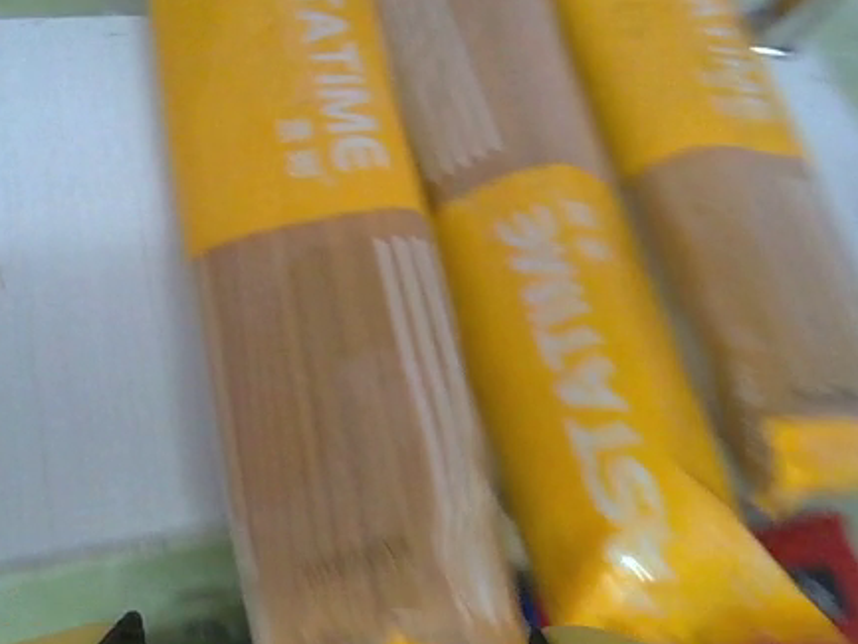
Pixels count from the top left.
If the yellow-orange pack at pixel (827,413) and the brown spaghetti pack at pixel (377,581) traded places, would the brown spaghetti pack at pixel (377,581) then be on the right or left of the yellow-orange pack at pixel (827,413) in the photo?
right
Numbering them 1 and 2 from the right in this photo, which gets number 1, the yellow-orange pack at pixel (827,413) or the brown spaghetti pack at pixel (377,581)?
the yellow-orange pack
